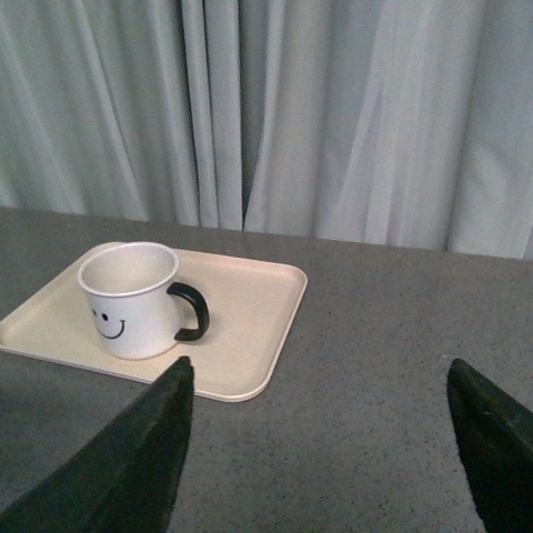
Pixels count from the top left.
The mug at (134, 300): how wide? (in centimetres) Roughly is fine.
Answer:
About 9 cm
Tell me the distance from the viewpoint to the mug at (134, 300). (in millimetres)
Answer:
About 390 mm
